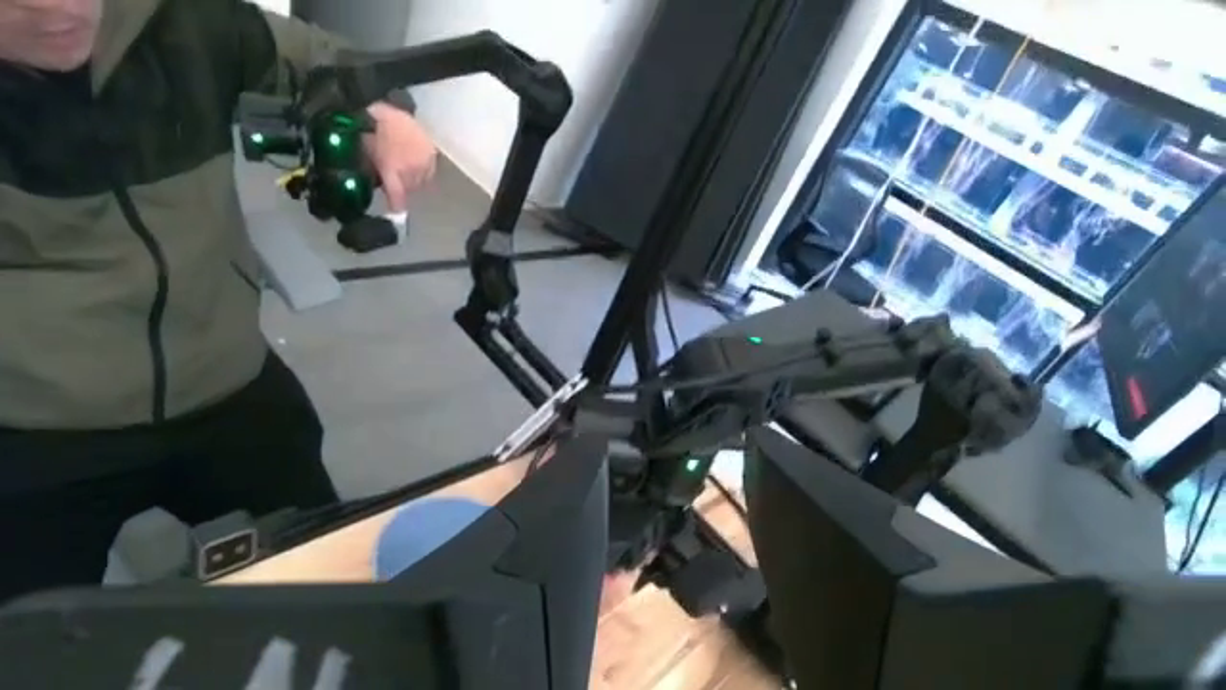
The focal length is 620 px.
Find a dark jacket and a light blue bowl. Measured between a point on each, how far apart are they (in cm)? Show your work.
Dark jacket: at (135, 345), depth ≈ 77.5 cm
Light blue bowl: at (424, 526), depth ≈ 62.6 cm
Difference across the image ≈ 45.2 cm
Depth difference = 77.5 - 62.6 = 14.9 cm
Total distance = sqrt(difference across the image^2 + depth difference^2) = sqrt(45.2^2 + 14.9^2) = 47.6 cm
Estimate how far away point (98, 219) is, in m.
0.694
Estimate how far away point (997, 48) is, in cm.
286.2
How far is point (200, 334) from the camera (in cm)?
84.3
